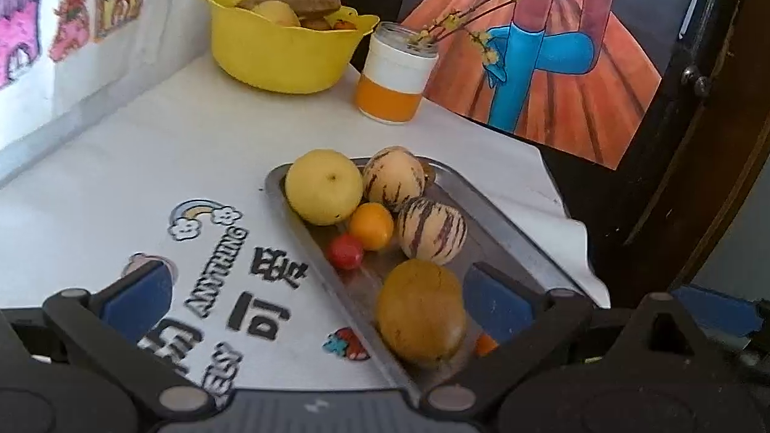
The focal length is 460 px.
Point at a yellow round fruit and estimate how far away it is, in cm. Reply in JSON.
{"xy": [323, 187], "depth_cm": 31.9}
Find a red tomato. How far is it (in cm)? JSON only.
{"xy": [345, 252], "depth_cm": 30.8}
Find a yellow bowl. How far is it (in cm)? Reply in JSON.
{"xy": [280, 55], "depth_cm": 48.3}
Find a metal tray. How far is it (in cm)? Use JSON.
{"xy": [499, 215], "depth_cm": 39.8}
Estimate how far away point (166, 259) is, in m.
0.276
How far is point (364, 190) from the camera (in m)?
0.369
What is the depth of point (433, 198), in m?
0.426
